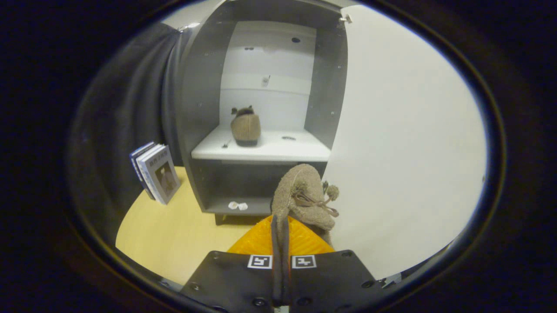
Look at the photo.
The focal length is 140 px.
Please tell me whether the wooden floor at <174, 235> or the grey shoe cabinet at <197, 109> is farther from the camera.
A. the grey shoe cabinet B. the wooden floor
B
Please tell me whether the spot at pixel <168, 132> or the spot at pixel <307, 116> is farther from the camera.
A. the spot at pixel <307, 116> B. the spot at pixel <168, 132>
B
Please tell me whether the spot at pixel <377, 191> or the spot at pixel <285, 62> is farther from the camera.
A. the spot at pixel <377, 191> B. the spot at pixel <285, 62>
B
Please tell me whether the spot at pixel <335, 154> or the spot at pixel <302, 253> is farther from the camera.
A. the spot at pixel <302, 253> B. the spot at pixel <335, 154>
B
